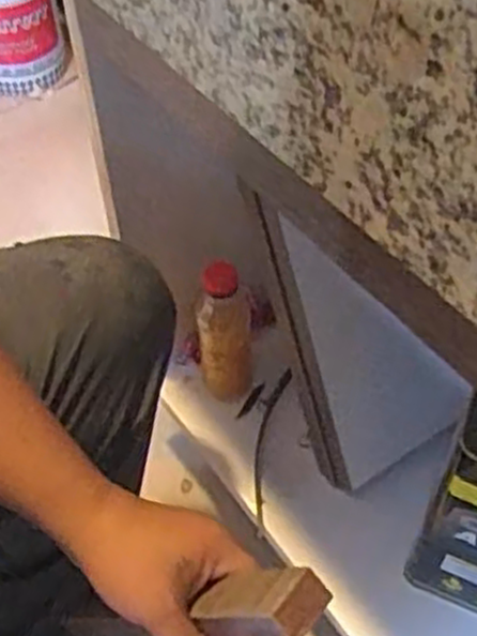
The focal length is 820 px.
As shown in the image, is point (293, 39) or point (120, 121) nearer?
point (293, 39)

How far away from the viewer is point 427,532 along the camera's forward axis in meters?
0.633

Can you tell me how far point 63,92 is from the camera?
1439 millimetres

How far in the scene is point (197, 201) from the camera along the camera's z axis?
2.517ft

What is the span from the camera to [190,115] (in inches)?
28.34

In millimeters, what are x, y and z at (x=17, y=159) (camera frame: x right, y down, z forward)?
(-381, -274, 1404)

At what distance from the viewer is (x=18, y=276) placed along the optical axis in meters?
0.531

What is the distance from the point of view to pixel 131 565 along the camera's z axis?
449mm

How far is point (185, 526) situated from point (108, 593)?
0.192ft

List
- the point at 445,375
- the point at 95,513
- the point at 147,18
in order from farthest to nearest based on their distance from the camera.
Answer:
the point at 445,375
the point at 95,513
the point at 147,18

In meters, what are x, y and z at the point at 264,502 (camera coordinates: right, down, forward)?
(0.024, 0.171, 0.758)

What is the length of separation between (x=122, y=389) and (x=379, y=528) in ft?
1.040

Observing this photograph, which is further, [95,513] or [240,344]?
[240,344]

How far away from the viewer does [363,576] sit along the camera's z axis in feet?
2.453

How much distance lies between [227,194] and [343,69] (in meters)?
0.466

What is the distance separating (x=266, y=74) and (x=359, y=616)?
543 mm

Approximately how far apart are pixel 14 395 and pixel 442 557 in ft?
1.223

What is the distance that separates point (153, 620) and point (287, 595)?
0.090m

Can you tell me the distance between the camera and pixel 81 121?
139.9 centimetres

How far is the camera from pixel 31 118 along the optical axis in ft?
4.694

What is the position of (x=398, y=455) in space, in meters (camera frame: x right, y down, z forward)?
(0.147, 0.127, 0.768)

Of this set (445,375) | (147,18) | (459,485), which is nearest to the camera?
(147,18)

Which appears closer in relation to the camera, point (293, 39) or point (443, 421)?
point (293, 39)
